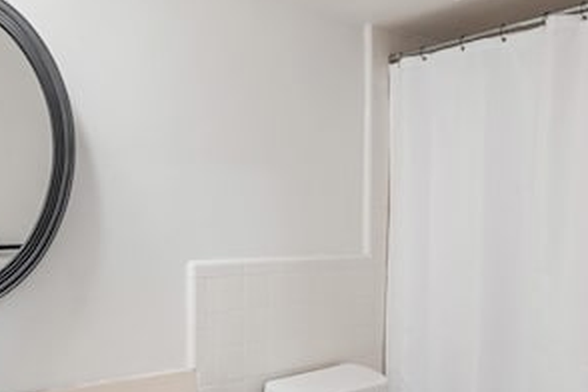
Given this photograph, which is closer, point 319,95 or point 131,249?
point 131,249

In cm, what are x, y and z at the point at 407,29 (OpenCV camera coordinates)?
(41, -65, 240)

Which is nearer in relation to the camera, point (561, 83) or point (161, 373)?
point (161, 373)

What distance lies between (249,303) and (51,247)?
69cm

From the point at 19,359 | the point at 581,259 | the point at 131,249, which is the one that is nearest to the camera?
the point at 19,359

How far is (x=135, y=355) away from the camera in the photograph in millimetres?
1495

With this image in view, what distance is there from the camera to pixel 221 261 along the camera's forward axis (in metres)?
1.72

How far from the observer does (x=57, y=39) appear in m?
1.36

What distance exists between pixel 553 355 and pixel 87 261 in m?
1.38

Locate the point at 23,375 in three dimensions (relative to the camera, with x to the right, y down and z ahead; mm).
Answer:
(-671, 447, 1261)

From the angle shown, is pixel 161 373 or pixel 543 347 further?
pixel 543 347

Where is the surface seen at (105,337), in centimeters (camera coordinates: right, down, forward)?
(-51, 38, 143)

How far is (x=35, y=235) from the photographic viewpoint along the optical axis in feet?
4.18

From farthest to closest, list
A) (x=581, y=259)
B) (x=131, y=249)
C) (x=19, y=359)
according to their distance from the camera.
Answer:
(x=581, y=259)
(x=131, y=249)
(x=19, y=359)

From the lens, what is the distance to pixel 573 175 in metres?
1.85

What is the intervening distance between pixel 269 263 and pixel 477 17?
1230 millimetres

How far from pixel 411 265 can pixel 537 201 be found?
1.61 ft

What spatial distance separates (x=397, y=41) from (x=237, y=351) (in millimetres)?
1380

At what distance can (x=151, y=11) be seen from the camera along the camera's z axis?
1.56 metres

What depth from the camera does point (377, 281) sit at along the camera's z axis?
89.1 inches

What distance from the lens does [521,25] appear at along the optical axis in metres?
2.01

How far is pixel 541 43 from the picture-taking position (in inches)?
77.1

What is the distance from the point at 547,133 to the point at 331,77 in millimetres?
691
